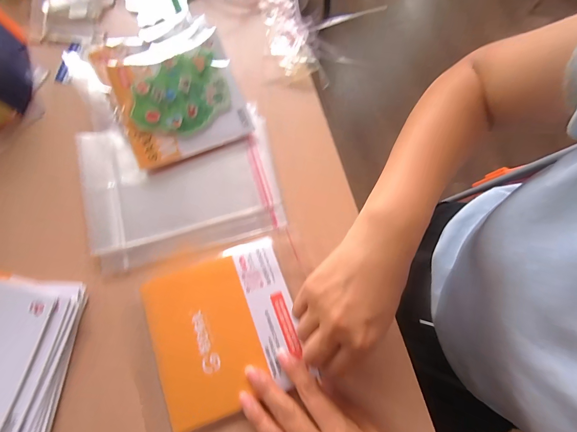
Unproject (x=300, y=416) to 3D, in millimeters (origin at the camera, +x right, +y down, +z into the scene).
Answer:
(9, 159, 229)

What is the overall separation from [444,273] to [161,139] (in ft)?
1.244

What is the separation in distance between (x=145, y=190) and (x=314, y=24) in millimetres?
294

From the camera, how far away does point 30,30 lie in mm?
392

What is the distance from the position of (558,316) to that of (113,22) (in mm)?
573

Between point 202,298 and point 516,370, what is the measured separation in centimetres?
27.4

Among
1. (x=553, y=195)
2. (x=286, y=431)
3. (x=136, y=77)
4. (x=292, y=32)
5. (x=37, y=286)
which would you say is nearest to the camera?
(x=553, y=195)

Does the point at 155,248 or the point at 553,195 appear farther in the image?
the point at 155,248

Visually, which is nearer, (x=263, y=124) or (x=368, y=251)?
(x=368, y=251)

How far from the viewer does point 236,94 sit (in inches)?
13.27

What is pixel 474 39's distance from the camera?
4.406ft

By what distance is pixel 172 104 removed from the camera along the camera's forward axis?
12.82 inches

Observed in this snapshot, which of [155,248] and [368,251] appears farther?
[155,248]

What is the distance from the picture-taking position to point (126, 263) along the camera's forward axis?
0.979ft

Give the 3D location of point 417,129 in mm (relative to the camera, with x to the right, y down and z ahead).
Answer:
(114, -76, 256)

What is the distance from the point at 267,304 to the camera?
273mm

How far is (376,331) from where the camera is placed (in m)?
0.205

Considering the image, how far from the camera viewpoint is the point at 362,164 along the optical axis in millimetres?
1213

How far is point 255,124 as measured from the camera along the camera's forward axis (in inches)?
13.19

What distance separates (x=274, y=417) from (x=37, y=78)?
0.484 meters

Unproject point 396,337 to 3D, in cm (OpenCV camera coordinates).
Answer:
(10.1, 11.4, 27.0)

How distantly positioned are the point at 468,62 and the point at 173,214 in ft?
1.067

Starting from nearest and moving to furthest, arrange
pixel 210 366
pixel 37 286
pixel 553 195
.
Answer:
1. pixel 553 195
2. pixel 210 366
3. pixel 37 286
